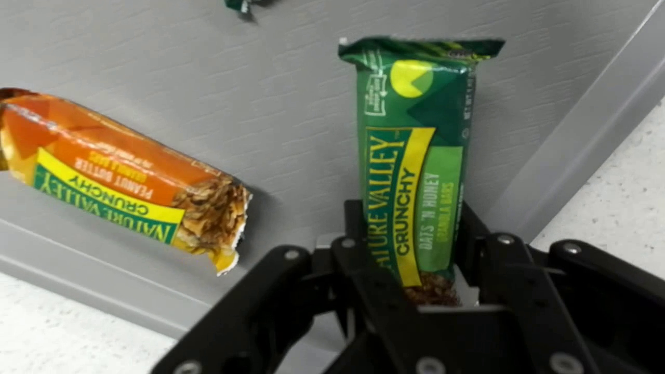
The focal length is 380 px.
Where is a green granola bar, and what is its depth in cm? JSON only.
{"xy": [415, 129], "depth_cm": 12.3}
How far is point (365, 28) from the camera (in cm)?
16.4
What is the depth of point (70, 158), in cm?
16.5
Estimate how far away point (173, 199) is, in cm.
17.3
